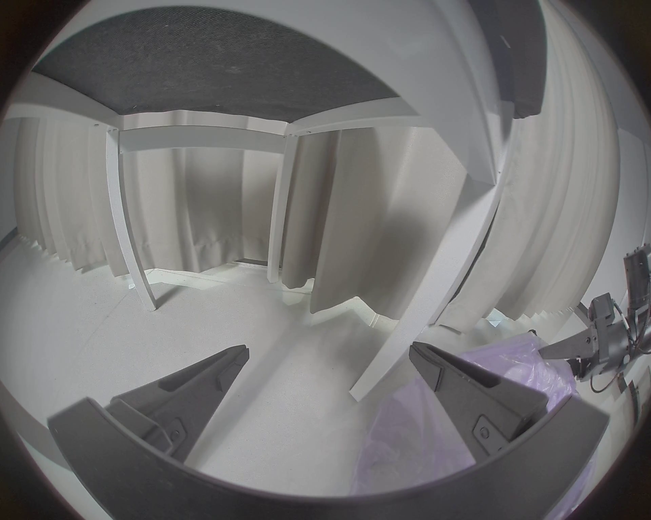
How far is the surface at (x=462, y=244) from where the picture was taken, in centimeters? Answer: 11.7cm
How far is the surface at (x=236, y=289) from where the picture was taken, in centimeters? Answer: 44.8cm
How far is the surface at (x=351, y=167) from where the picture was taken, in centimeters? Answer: 25.9cm
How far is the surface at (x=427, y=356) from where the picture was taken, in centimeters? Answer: 7.1cm
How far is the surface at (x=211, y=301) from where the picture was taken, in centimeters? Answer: 39.1cm
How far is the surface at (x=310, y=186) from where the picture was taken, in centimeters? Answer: 35.2cm
